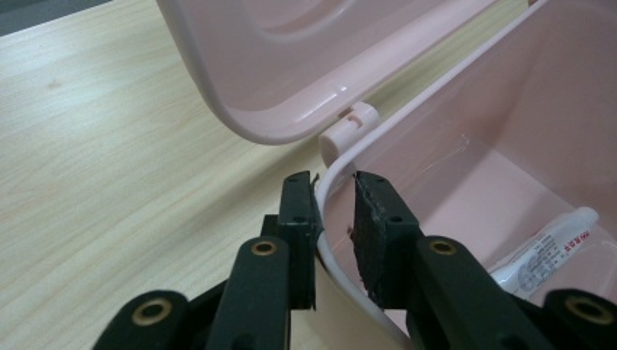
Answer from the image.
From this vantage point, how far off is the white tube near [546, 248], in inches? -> 8.2 in
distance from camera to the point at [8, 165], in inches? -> 8.6 in
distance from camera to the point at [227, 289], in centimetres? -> 5.7 cm
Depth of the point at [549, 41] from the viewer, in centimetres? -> 19.2 cm
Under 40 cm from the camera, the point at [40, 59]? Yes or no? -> yes
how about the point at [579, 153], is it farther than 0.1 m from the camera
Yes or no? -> yes
